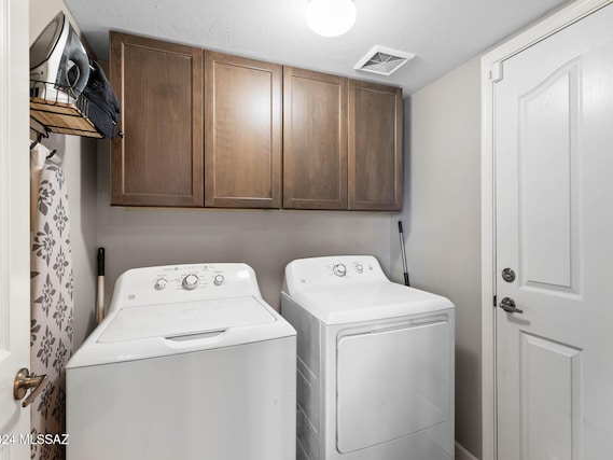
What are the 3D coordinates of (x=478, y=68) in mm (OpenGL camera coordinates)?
(988, 922, -1667)

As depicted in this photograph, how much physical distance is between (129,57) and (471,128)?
74.5 inches

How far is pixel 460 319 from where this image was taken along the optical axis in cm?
180

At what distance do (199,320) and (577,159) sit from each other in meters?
1.75

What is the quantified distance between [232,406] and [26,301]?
30.0 inches

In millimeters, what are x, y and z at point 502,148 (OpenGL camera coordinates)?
(1022, 425, -1511)

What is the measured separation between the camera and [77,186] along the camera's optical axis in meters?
1.55

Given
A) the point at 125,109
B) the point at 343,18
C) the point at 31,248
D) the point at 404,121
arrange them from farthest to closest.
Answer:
the point at 404,121, the point at 125,109, the point at 343,18, the point at 31,248

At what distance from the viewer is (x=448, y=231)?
1.90m

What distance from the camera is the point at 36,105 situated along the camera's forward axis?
3.36 ft

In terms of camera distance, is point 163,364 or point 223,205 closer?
point 163,364

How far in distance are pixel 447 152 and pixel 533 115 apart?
1.79ft

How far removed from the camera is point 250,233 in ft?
6.89

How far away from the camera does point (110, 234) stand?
185cm

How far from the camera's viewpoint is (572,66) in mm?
1225

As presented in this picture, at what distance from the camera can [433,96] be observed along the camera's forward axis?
2005mm

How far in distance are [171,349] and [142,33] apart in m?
1.56

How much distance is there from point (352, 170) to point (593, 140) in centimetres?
119

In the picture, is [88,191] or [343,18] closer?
[343,18]

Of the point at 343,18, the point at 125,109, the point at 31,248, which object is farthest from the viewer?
the point at 125,109

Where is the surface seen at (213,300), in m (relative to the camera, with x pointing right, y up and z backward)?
(-0.51, -0.39, -1.68)

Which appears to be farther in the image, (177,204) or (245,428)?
(177,204)

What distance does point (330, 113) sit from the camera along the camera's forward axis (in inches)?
76.5
